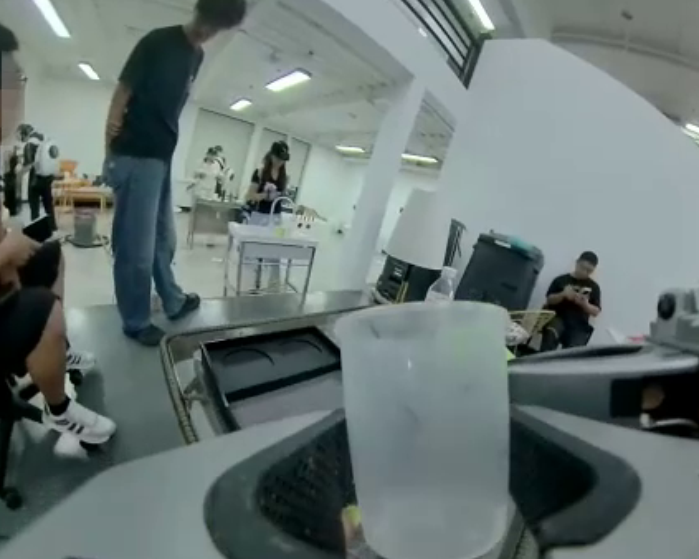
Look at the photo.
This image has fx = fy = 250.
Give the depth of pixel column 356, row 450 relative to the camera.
Approx. 0.072 m
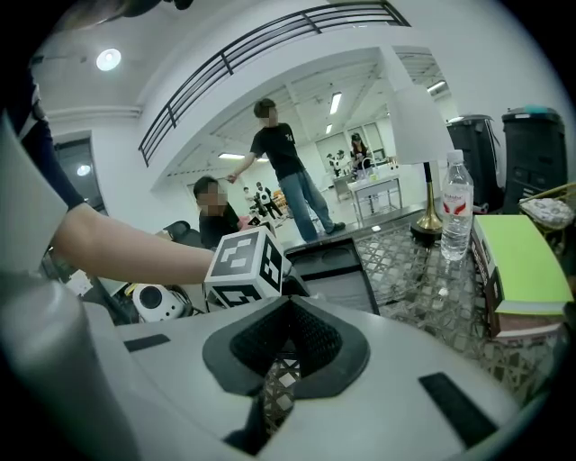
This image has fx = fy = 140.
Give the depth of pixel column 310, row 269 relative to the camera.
Approx. 0.363 m
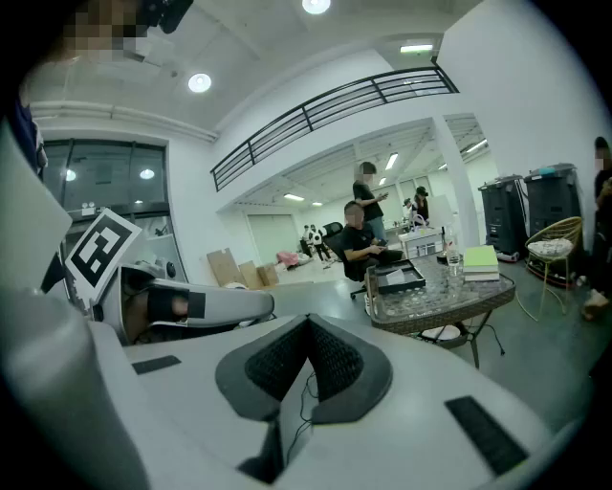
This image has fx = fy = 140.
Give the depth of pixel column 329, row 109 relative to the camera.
Approx. 2.220 m
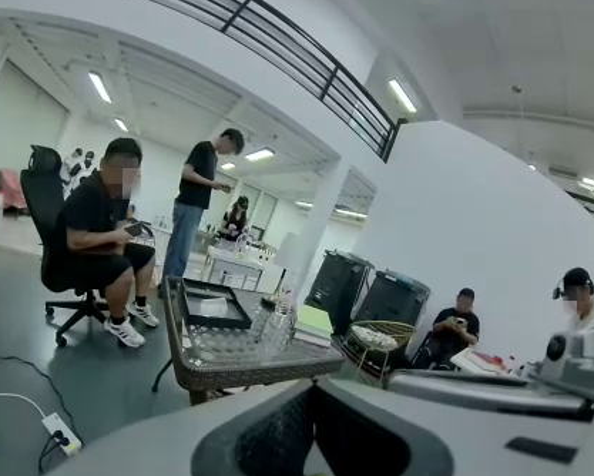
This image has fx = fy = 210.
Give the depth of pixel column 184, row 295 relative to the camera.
Approx. 0.708 m
